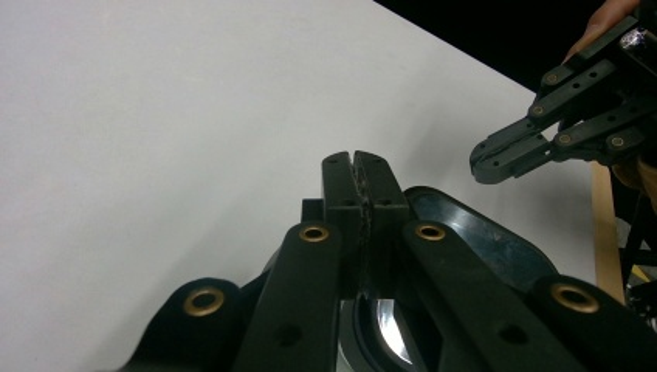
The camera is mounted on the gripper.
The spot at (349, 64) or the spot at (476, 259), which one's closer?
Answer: the spot at (476, 259)
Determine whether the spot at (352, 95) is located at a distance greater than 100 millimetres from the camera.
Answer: yes
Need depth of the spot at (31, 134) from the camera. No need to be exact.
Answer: about 185 millimetres
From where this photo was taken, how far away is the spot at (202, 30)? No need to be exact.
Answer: about 285 millimetres
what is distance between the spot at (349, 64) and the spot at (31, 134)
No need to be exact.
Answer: about 249 millimetres
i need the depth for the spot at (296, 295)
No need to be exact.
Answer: about 59 millimetres
